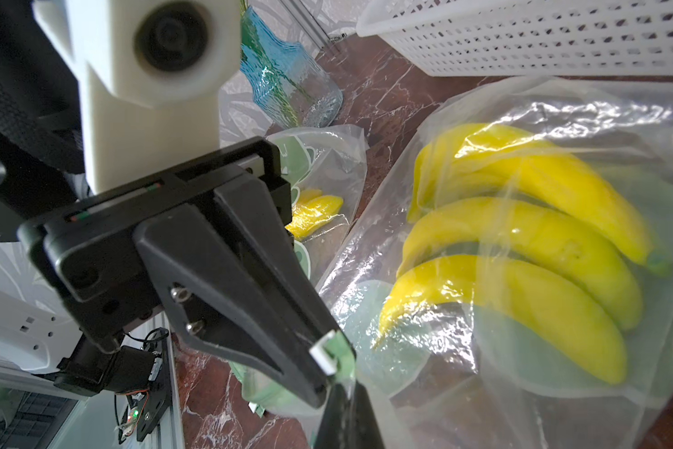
Prompt: Does the end effector have to travel left to line up with the white basket at (580, 19)?
Response: no

Prompt: How far away along the pointing direction is the white basket at (580, 19) from the gripper fingertips?
Response: 15.8 centimetres

